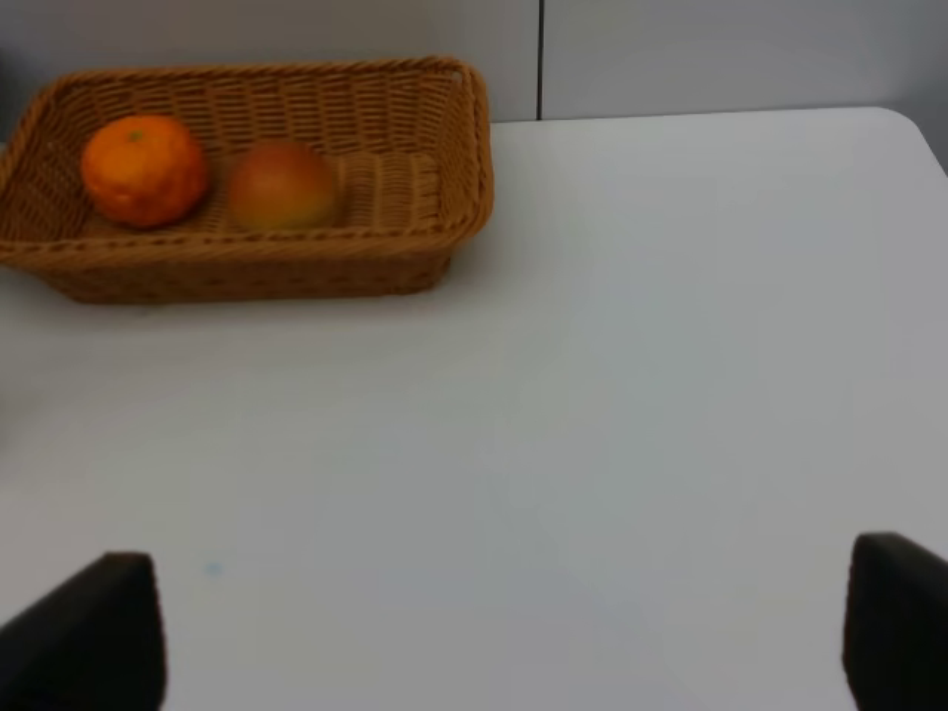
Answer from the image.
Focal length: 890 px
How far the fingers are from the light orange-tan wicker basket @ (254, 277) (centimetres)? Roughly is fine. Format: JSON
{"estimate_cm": 41}
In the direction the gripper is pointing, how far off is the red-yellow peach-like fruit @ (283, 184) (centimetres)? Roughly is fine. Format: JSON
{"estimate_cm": 41}
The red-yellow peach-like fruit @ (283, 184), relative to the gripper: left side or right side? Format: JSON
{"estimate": "left"}
